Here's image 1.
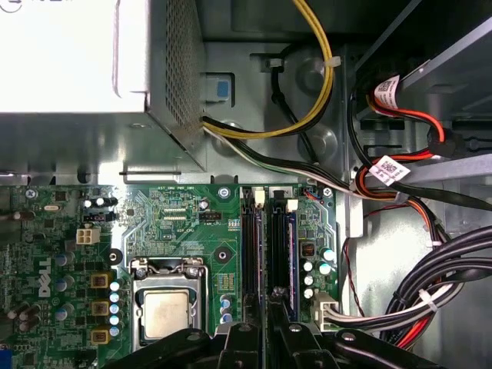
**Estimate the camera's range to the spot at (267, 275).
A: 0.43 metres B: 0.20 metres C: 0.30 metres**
B: 0.20 metres

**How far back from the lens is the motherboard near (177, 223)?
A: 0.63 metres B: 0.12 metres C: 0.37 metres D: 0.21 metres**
D: 0.21 metres

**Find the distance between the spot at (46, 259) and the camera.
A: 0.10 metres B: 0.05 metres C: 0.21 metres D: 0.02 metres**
C: 0.21 metres

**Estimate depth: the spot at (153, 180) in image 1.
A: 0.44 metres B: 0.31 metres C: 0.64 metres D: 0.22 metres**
D: 0.22 metres

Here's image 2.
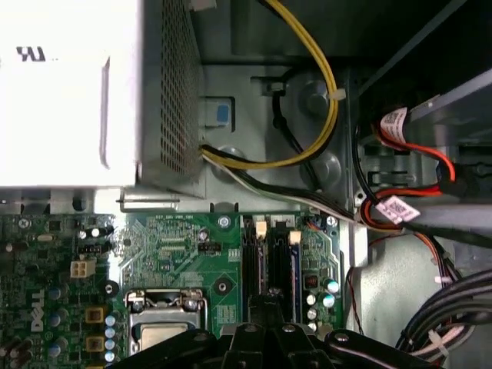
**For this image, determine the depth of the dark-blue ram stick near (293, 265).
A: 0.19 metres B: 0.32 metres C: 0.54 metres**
A: 0.19 metres

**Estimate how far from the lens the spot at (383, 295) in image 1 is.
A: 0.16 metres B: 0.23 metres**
B: 0.23 metres

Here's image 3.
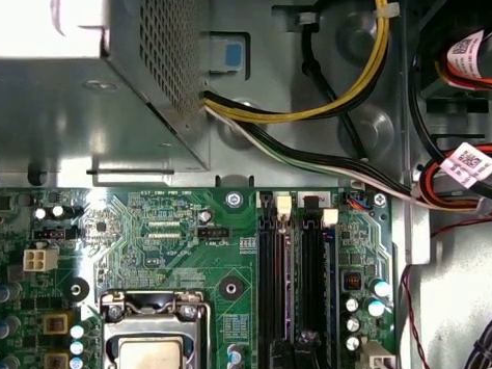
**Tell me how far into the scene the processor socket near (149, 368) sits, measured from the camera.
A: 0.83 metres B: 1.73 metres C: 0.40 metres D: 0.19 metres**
D: 0.19 metres

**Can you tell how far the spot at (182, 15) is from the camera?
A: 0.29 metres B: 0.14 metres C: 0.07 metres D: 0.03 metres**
B: 0.14 metres

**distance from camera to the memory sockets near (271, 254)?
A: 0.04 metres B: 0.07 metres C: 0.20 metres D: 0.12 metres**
C: 0.20 metres

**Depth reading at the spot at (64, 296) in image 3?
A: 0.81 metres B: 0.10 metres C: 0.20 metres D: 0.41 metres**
C: 0.20 metres

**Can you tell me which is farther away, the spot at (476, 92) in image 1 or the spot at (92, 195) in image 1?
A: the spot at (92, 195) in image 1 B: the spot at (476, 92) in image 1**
A: the spot at (92, 195) in image 1

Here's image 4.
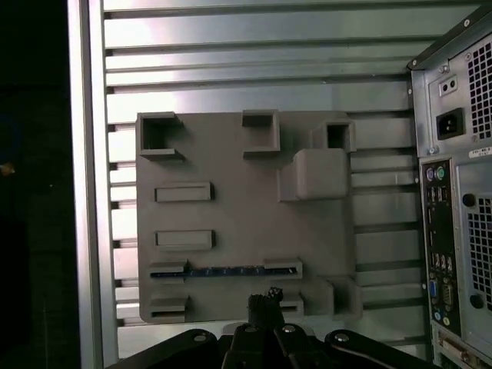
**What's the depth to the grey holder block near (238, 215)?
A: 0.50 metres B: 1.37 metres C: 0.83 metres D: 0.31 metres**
D: 0.31 metres

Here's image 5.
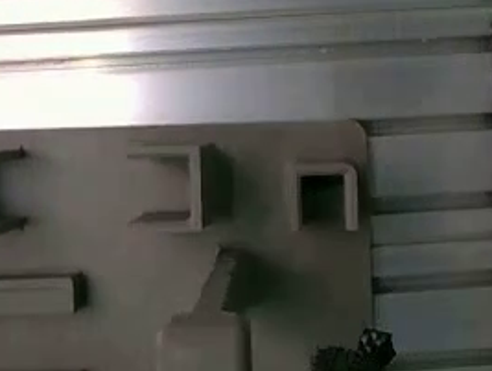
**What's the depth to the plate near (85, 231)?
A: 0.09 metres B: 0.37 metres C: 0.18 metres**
B: 0.37 metres

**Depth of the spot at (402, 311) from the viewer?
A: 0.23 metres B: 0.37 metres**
B: 0.37 metres

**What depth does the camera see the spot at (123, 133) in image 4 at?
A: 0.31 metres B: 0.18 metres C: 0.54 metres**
A: 0.31 metres

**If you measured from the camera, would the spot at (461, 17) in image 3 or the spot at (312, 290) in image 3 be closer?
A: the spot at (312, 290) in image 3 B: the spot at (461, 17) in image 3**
B: the spot at (461, 17) in image 3

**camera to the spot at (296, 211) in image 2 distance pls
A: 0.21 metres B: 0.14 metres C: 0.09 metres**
A: 0.21 metres

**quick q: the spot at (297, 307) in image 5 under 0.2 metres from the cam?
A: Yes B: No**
B: No

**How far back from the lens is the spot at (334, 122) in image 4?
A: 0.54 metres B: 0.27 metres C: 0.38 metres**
B: 0.27 metres

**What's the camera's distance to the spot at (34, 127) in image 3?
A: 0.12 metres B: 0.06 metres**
A: 0.12 metres

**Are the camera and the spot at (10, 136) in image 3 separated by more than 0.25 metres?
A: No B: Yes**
A: No

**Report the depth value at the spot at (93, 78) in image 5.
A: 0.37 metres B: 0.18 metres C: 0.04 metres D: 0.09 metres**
A: 0.37 metres

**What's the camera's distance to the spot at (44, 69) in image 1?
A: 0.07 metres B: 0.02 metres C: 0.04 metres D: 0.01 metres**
A: 0.07 metres

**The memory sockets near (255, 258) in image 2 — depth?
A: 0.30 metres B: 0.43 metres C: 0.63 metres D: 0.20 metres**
D: 0.20 metres

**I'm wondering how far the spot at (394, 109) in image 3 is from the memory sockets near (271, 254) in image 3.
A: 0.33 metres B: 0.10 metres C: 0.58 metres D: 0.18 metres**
B: 0.10 metres

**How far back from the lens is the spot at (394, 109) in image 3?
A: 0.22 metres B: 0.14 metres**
A: 0.22 metres

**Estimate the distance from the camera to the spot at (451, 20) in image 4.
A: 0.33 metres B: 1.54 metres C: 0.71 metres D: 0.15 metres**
A: 0.33 metres

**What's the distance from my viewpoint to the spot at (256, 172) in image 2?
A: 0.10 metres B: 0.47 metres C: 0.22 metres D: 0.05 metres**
C: 0.22 metres

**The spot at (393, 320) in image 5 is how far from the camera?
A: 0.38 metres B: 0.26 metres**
A: 0.38 metres

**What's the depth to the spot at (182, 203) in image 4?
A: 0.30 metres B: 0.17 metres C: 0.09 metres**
A: 0.30 metres

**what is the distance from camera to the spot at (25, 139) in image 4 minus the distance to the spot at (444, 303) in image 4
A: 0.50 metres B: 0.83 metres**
B: 0.83 metres

